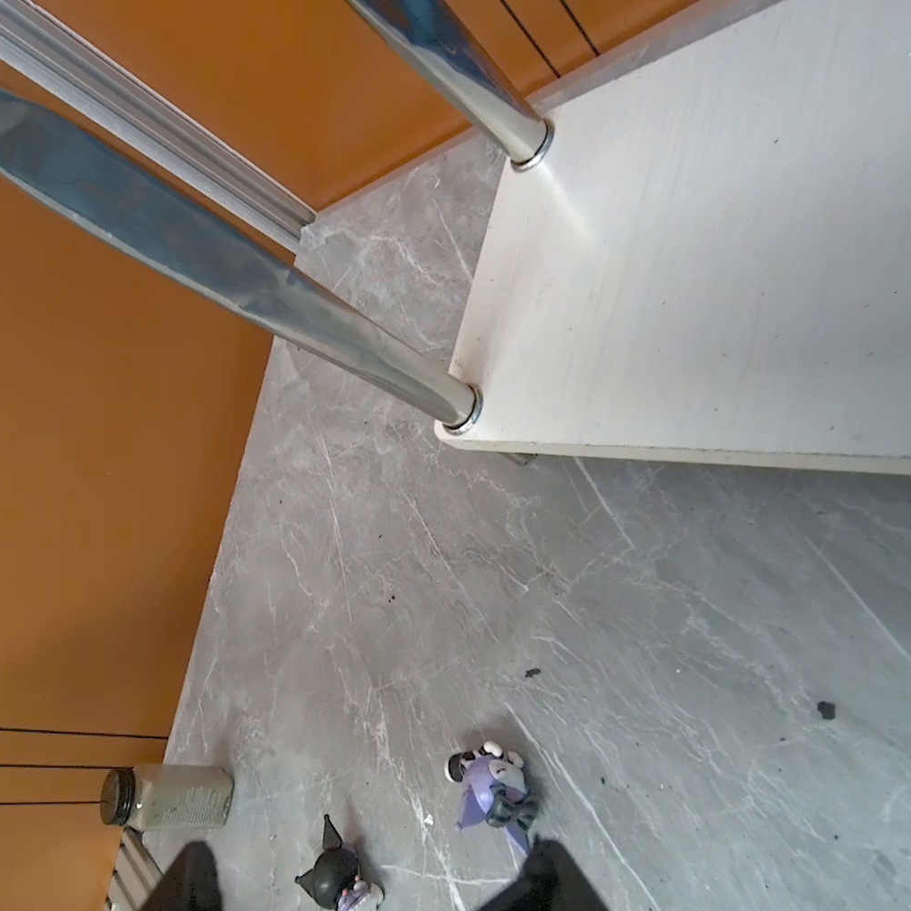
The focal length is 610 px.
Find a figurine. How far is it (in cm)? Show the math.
Location: (492, 769)
Opposite edges: (464, 807), (530, 793)
Apparent span = √((530 - 464)² + (807 - 793)²) = 67 px
True span ≈ 3.7 cm
Depth = focal length · true span / apparent span = 610 · 3.7 / 67 = 33.7 cm
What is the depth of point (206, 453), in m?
0.735
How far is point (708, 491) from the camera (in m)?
0.310
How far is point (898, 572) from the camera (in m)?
0.245
